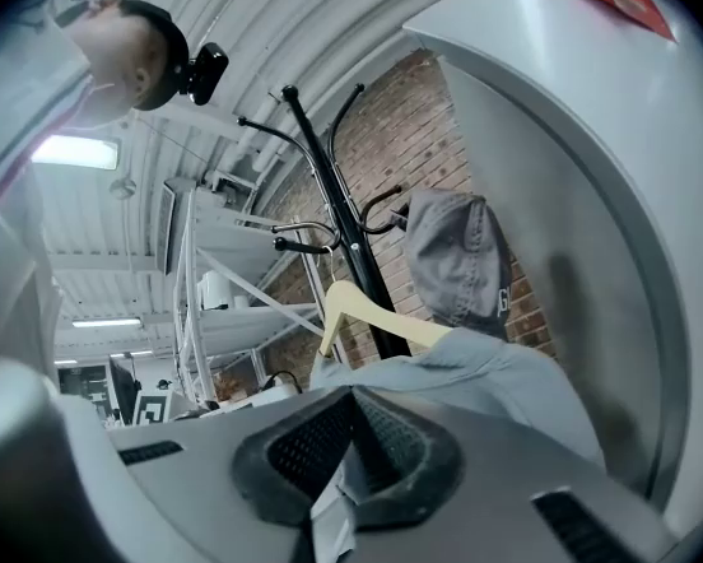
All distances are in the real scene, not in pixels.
point <288, 338> ↔ point <208, 166> distance:
164.3 centimeters.
measured depth of point <490, 292>:
18.5 centimeters.
lens-to-point <184, 254> distance:
79.2 centimeters.
point <208, 166> distance to camera:
134.5 centimeters.
